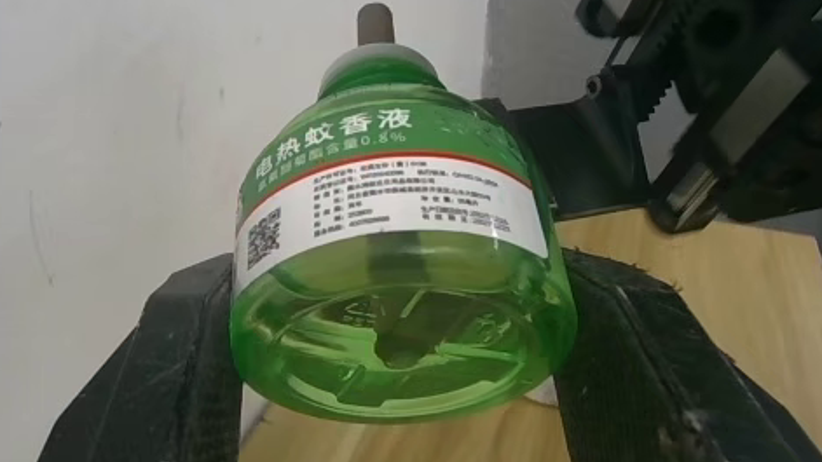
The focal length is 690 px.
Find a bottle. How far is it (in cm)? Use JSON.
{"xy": [390, 260], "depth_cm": 6.7}
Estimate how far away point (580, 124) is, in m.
0.137
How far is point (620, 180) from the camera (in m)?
0.130
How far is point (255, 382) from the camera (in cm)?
8.3
